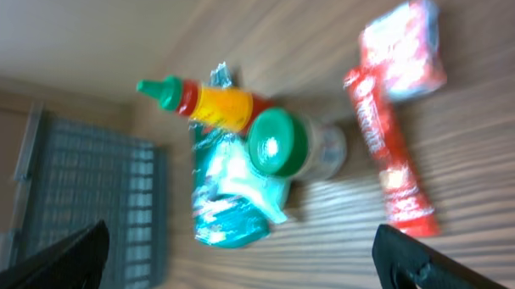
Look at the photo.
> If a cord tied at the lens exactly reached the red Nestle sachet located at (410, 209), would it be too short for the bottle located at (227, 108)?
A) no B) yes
B
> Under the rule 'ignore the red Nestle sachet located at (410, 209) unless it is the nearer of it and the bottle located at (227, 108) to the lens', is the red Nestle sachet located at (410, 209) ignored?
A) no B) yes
A
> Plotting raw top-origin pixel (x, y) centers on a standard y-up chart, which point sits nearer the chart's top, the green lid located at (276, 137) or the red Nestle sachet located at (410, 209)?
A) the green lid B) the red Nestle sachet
B
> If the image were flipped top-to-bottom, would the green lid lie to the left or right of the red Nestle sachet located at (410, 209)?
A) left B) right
A
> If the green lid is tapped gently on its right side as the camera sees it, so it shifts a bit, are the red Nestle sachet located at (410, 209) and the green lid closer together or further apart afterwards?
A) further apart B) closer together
A
